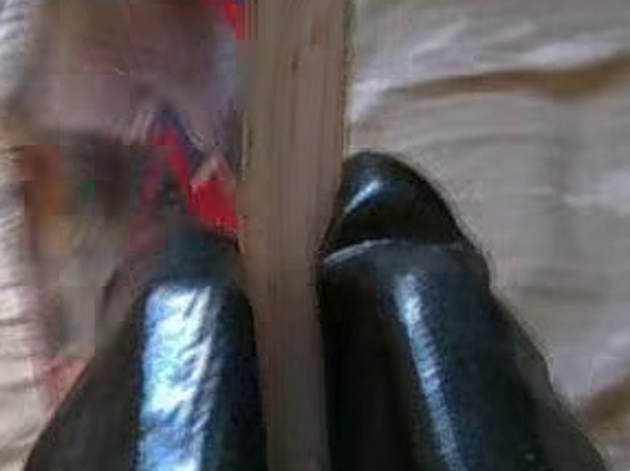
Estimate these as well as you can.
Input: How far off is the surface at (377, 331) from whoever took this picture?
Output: Roughly 7 cm.
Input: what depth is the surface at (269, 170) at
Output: The surface at (269, 170) sits about 8 cm away.
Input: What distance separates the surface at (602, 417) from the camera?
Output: It's roughly 45 cm from the lens.
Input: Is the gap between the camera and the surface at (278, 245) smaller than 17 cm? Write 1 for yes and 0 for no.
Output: 1
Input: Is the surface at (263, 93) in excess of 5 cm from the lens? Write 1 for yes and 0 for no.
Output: 1
